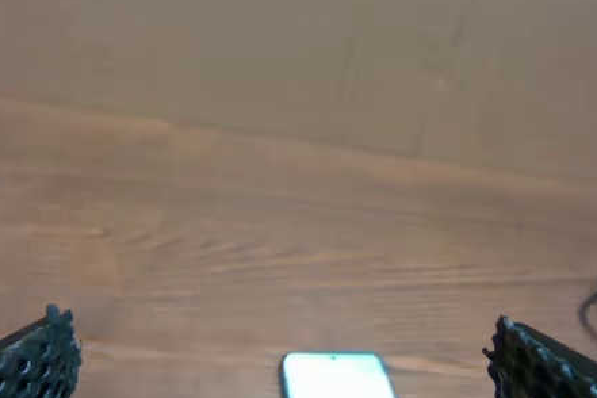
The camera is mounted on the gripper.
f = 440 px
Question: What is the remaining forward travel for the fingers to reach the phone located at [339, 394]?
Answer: 5.1 in

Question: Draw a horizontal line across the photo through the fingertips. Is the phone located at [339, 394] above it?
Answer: no

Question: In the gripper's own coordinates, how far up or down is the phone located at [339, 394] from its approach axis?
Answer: down: 7.2 in

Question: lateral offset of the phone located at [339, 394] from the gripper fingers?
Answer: right: 1.4 in

